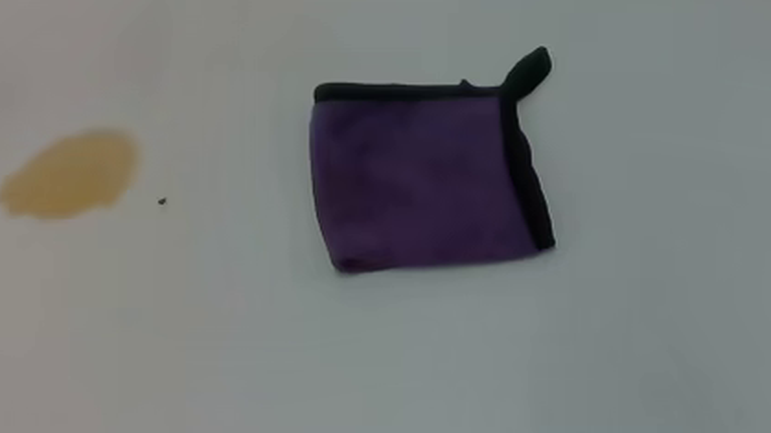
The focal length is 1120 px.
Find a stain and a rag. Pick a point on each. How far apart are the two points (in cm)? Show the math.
Stain: pixel (70, 172), depth ≈ 59.4 cm
Rag: pixel (425, 185), depth ≈ 57.8 cm
Difference across the image ≈ 18.8 cm
Depth difference = 59.4 - 57.8 = 1.6 cm
Straight-line distance = √(difference across the image² + depth difference²) = √(18.8² + 1.6²) = 18.9 cm
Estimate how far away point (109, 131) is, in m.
0.61
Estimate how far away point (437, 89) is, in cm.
61.6
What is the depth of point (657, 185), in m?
0.59
